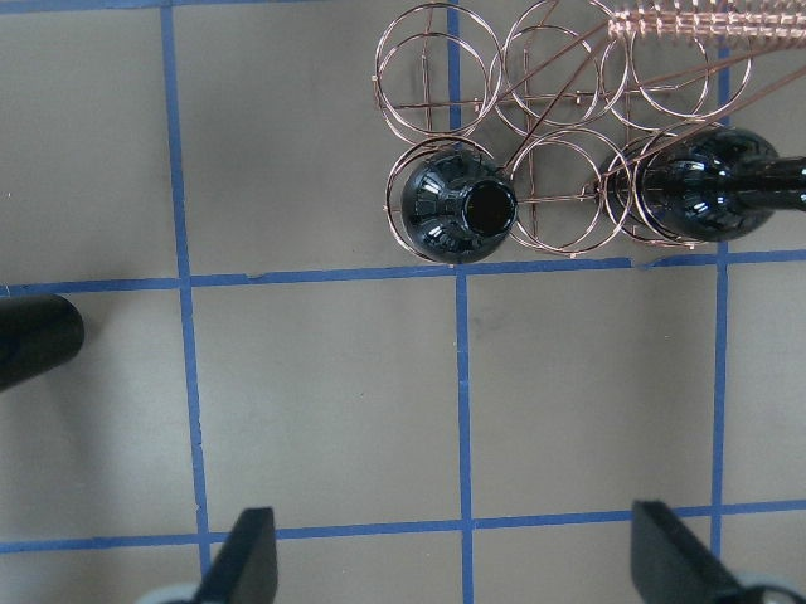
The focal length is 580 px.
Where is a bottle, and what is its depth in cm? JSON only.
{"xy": [457, 201], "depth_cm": 27.1}
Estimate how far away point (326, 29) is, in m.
0.50
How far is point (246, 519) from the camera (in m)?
0.14
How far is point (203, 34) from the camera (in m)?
0.49
